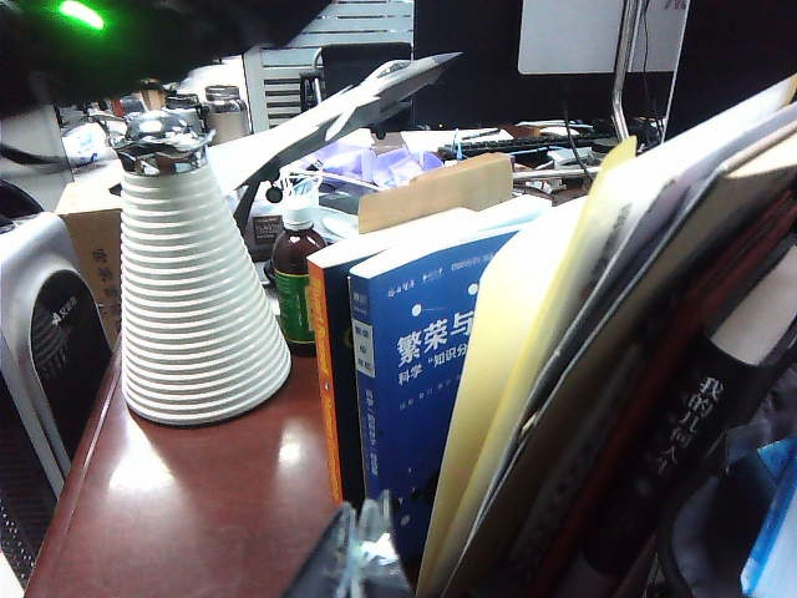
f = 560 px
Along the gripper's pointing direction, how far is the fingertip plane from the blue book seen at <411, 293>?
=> About 21.5 centimeters
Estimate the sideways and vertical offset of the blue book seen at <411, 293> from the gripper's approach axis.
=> Right 0.8 centimeters and down 8.6 centimeters
